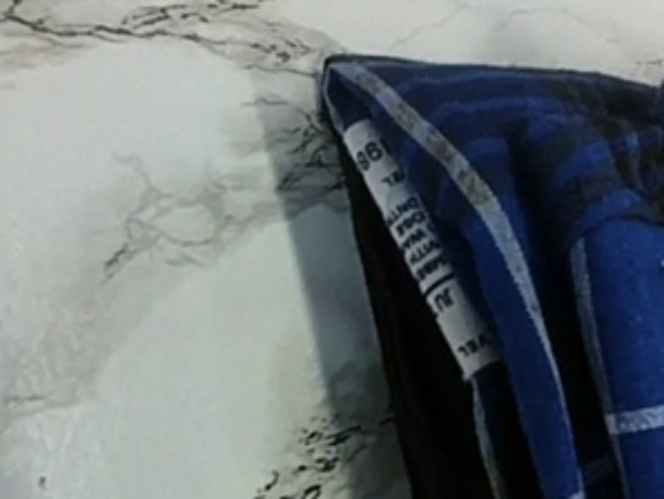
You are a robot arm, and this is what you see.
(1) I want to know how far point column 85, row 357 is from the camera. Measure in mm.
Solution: About 132 mm.
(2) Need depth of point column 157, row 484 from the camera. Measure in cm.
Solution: About 13.0 cm.
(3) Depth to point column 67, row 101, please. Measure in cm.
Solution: About 14.6 cm.
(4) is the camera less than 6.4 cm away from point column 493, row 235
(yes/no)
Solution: No.
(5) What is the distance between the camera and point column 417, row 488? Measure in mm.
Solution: About 148 mm.
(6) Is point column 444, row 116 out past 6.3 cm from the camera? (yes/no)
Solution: Yes.
